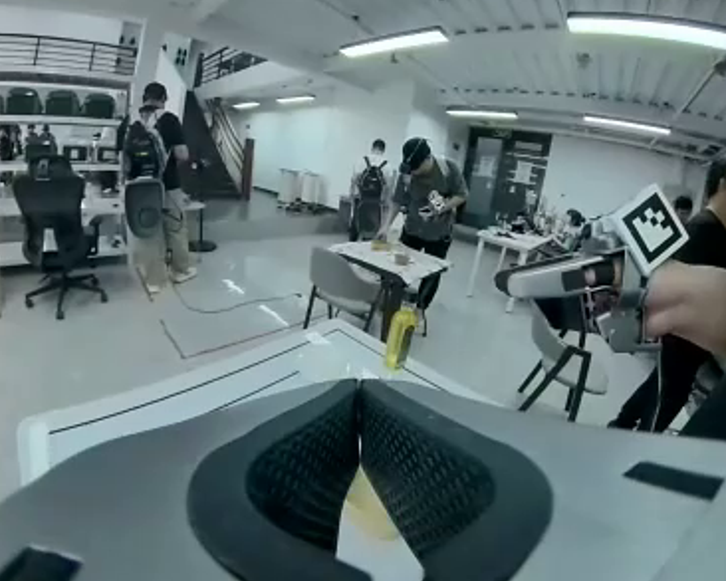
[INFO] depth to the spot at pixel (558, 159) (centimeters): 453
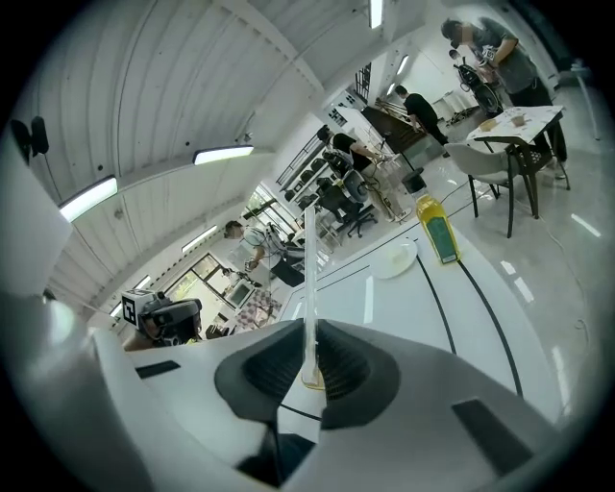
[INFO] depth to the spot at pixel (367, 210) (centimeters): 327
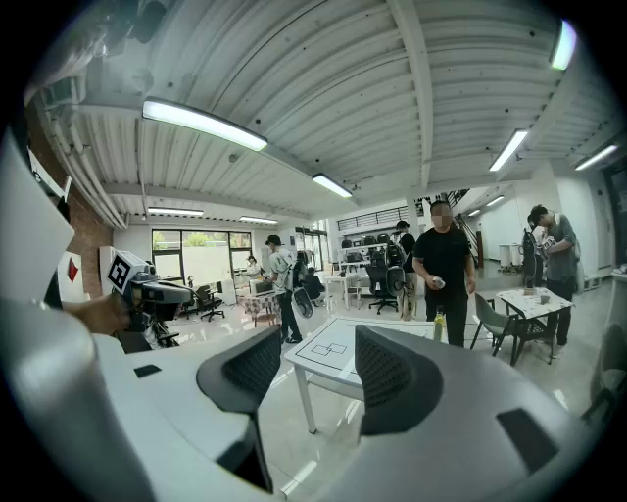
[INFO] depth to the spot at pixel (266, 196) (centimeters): 357
